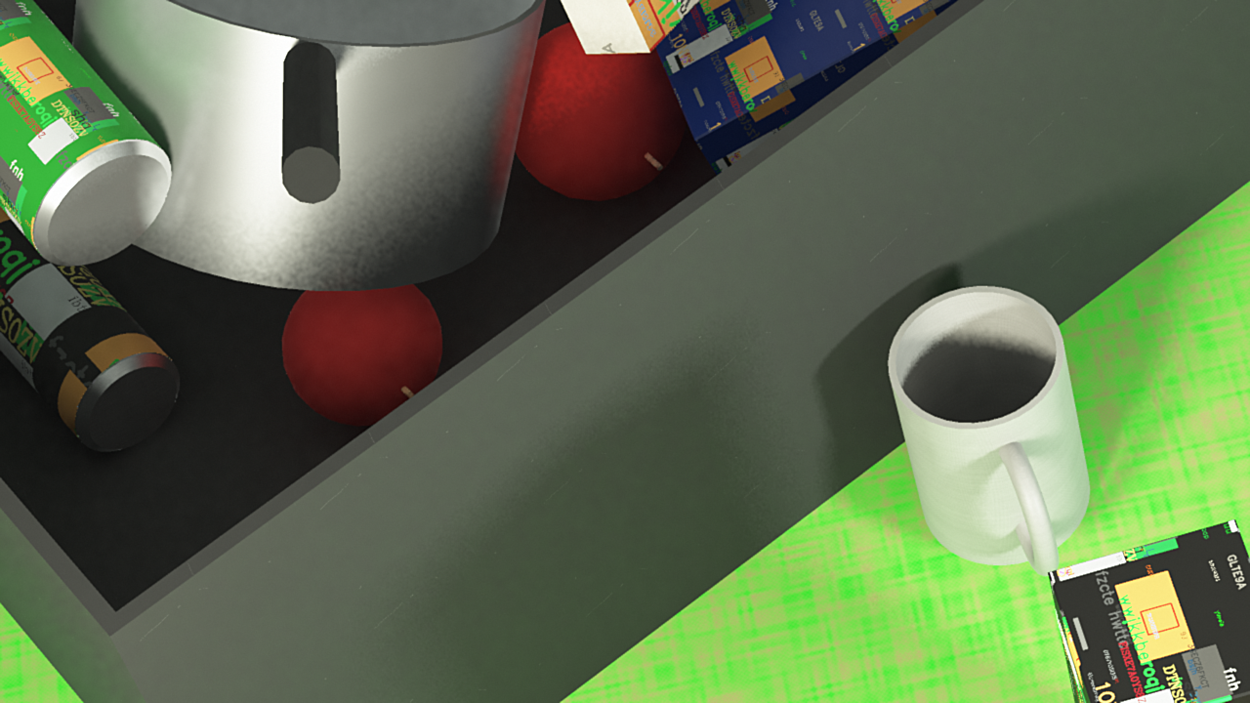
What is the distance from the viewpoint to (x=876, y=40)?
1723mm

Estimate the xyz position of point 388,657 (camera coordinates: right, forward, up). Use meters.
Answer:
(-0.093, 1.630, -0.120)

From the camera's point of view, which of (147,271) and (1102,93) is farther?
(147,271)

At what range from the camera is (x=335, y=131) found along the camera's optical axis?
1572 mm

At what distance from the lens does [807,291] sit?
5.437 feet

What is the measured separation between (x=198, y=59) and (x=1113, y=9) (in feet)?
1.223

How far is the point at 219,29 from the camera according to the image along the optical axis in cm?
168.9

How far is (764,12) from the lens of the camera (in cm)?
176.9

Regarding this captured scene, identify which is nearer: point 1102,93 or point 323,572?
point 323,572

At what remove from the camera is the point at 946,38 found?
161.4 centimetres

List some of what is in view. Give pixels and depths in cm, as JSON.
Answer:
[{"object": "pot", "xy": [393, 122], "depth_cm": 171.3}]

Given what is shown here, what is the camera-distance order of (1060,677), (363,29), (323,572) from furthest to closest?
(363,29), (1060,677), (323,572)

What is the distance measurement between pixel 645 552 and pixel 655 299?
0.142 meters

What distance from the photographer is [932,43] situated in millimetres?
1610

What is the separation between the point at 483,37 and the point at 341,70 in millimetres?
65

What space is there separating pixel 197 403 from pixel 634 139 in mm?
229

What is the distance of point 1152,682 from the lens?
1.442 m

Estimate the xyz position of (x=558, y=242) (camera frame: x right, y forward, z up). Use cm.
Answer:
(-3.0, 186.6, 4.9)
